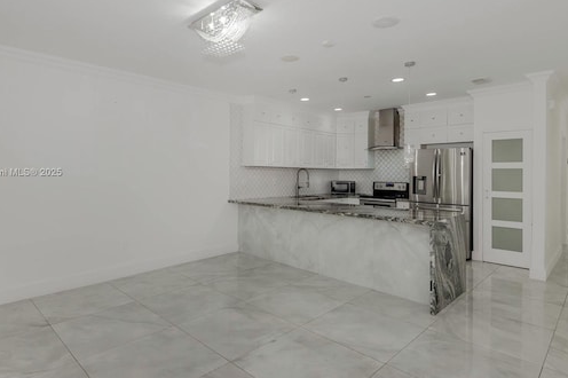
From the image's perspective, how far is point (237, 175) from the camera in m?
5.82

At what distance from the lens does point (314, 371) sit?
2387 mm

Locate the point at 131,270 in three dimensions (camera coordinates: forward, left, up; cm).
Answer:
(452, 207, -110)

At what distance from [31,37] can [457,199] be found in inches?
232

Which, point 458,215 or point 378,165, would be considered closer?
point 458,215

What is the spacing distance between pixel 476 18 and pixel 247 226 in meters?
4.27

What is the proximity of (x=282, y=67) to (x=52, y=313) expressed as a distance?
11.9 feet

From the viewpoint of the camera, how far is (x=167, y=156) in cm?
483

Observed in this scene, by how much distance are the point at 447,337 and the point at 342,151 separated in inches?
192

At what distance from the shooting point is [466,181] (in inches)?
206

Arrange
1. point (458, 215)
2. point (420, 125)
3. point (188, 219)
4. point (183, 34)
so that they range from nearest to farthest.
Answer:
1. point (183, 34)
2. point (458, 215)
3. point (188, 219)
4. point (420, 125)

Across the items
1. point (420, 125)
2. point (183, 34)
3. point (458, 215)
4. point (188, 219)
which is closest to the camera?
point (183, 34)

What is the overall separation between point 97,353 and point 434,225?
123 inches

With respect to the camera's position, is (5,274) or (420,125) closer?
(5,274)

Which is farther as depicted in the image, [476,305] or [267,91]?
[267,91]

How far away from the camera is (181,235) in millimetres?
5062

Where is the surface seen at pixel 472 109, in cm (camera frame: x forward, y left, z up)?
(546, -313, 133)

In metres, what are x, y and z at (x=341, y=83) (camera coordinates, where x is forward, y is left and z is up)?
(4.75, -0.84, 1.55)

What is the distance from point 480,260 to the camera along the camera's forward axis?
5.32 m

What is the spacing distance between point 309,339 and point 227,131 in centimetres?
373

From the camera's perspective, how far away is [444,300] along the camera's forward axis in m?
3.52

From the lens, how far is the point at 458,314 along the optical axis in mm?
3356

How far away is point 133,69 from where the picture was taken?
4164 millimetres
